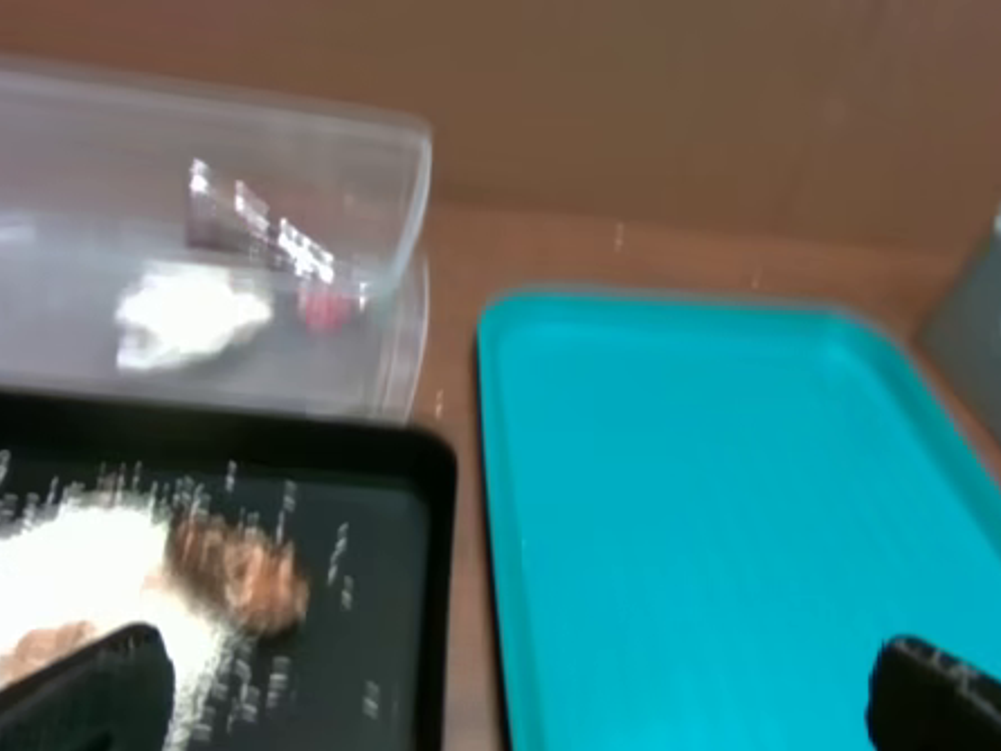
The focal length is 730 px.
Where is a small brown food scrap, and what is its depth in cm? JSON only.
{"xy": [235, 569], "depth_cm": 29.8}
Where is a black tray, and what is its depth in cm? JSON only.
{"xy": [370, 475], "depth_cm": 37.1}
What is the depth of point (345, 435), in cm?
35.6
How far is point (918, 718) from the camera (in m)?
0.085
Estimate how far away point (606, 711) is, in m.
0.307
